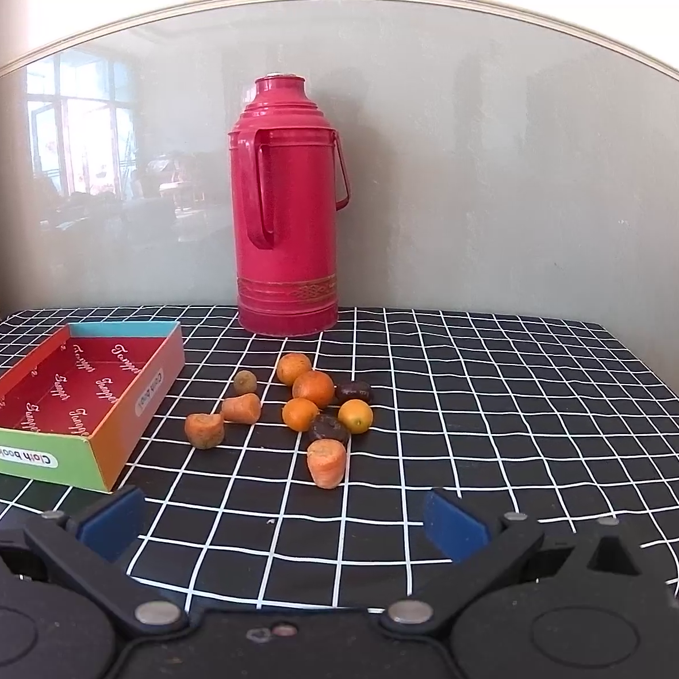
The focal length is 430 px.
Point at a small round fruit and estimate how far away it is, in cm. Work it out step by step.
Location: (355, 412)
Edges: (345, 402), (368, 429)
Size in pixels = √((368 − 345)² + (429 − 402)²) = 35 px
Actual size ≈ 3.1 cm
Depth = focal length × actual size / size in pixels = 430 × 3.1 / 35 = 38.1 cm
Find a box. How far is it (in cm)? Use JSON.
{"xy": [71, 412], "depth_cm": 41.9}
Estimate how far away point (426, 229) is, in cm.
60.6
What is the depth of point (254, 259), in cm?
53.8
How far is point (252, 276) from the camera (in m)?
0.56
